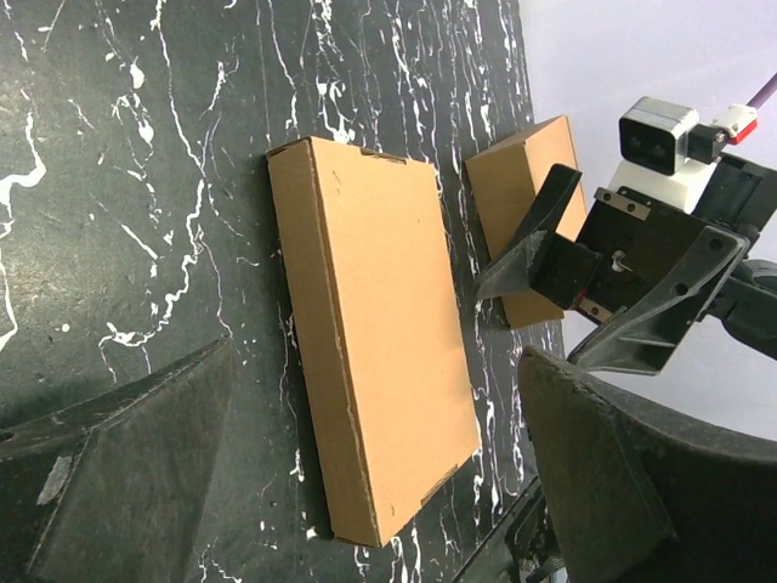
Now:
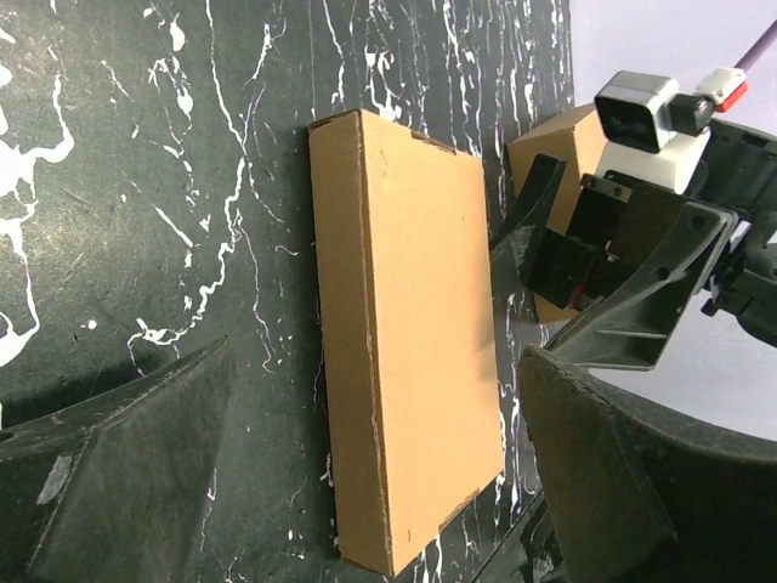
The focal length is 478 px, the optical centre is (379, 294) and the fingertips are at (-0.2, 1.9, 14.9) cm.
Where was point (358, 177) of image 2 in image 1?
[314, 198]
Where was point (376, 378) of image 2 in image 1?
[348, 373]
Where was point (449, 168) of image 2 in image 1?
[401, 177]
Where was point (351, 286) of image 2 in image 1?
[317, 293]
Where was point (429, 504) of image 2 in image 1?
[409, 482]
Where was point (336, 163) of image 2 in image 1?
[294, 186]
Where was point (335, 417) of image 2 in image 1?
[316, 410]
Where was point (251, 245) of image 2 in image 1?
[213, 257]
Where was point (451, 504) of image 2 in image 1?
[430, 480]
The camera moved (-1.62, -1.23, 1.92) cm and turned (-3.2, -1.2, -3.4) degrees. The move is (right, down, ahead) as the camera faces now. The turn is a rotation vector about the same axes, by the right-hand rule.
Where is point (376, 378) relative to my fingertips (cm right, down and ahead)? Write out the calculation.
In image 1: (348, 373)
Lens distortion: small
With the camera's turn undone = (348, 373) rotated by (3.2, 1.2, 3.4) degrees = (354, 344)
Disparity in y = 344 − 378 = -34 px
Pixels from centre = 344 − 294 = 50 px
Depth = (focal length × move down − pixels from centre × move ahead) / disparity = (478 × (-1.23) − 50 × 1.92) / (-34) = (-587.94 − 96) / (-34) = -683.94 / (-34) = 20.1 cm
Right of the camera = (x − centre x) × depth / focal length = (376 − 379) × 20.1 / 478 = -0.1 cm
Down from the camera = (y − centre y) × depth / focal length = (378 − 294) × 20.1 / 478 = 3.5 cm
Offset = (right, down, depth) − fingertips = (-0.1, 3.5, 20.1) − (-0.2, 1.9, 14.9) = (0.1, 1.6, 5.2) cm
Would the fingertips close on that exact spot? no
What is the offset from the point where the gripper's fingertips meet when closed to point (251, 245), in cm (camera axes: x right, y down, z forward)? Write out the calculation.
In image 1: (213, 257)
Lens distortion: small
With the camera's turn undone = (213, 257) rotated by (3.2, 1.2, 3.4) degrees = (226, 221)
Disparity in x = 226 − 251 = -25 px
Pixels from centre = 226 − 379 = -153 px
Depth = (focal length × move right − pixels from centre × move ahead) / disparity = (478 × (-1.62) − (-153) × 1.92) / (-25) = (-774.36 − (-293.76)) / (-25) = -480.6 / (-25) = 19.2 cm
Right of the camera = (x − centre x) × depth / focal length = (251 − 379) × 19.2 / 478 = -5.1 cm
Down from the camera = (y − centre y) × depth / focal length = (245 − 294) × 19.2 / 478 = -2.0 cm
Offset = (right, down, depth) − fingertips = (-5.1, -2.0, 19.2) − (-0.2, 1.9, 14.9) = (-4.9, -3.9, 4.3) cm
Would the fingertips close on that exact spot? no
